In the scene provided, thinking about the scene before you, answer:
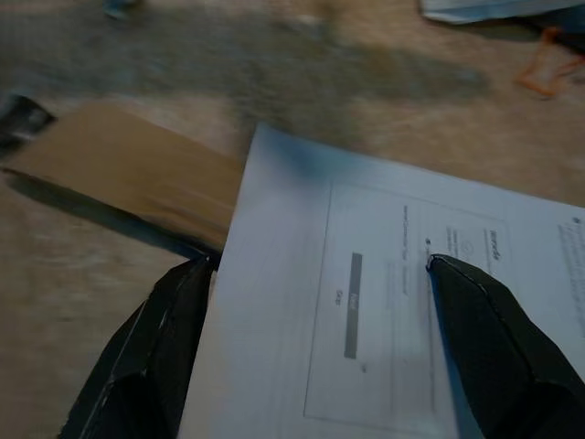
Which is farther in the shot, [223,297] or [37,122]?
[37,122]

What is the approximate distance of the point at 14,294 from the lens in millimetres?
99

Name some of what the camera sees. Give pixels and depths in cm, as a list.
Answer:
- cardboard strip (120, 175): 11.4 cm

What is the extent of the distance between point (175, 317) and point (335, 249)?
0.162 ft

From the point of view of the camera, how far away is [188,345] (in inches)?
3.31

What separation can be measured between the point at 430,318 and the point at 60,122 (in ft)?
0.432

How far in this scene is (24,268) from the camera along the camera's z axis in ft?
0.339

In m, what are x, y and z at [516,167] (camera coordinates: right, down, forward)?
(0.088, -0.019, 0.145)

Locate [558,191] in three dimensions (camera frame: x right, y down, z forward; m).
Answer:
(0.101, -0.009, 0.139)

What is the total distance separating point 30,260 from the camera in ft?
0.343

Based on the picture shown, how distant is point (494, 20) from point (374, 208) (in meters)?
0.156

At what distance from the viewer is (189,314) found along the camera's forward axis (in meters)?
0.086

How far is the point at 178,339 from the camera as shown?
78 millimetres

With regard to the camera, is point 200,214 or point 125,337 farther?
point 200,214

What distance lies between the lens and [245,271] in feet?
0.339

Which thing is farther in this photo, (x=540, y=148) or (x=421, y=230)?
(x=540, y=148)

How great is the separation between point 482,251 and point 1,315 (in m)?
0.140

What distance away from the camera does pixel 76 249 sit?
0.352 ft
